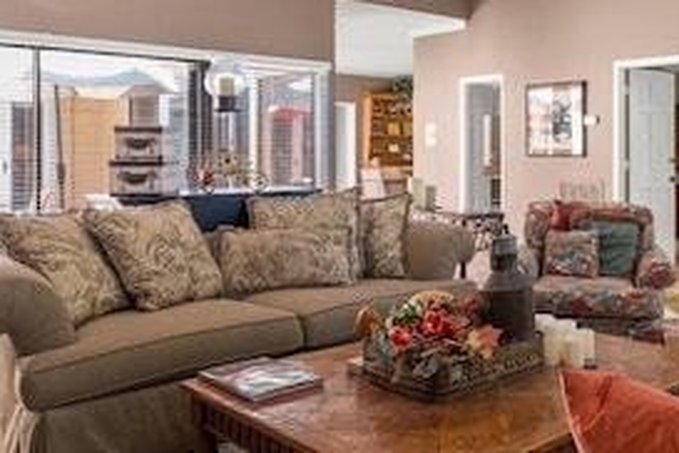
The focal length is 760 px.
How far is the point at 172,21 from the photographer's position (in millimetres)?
6057

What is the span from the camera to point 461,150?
844 cm

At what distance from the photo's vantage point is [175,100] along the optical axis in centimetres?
627

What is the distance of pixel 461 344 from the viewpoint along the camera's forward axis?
236cm

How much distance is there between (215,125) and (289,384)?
423 centimetres

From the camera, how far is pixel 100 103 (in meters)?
5.95

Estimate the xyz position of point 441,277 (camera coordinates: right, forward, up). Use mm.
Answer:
(584, 4232, -280)

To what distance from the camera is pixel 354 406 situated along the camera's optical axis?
234 cm

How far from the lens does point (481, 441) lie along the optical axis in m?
2.01

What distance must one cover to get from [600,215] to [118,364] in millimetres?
2768

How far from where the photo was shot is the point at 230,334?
10.8 ft

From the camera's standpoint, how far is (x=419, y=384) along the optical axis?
7.75 ft

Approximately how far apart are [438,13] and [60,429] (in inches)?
230

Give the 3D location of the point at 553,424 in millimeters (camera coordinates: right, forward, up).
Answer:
(596, 2081, -545)

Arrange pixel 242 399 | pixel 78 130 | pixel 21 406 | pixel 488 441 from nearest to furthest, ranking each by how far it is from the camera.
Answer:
pixel 488 441 → pixel 242 399 → pixel 21 406 → pixel 78 130

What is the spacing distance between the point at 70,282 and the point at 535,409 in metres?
1.99

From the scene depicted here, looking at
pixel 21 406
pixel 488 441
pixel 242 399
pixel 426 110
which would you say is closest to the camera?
pixel 488 441

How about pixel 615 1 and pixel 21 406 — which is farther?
pixel 615 1

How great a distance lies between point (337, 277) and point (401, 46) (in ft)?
22.5

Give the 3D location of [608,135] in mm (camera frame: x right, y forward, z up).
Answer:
(2469, 6608, 823)

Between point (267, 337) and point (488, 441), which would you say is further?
point (267, 337)

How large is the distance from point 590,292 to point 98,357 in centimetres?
238
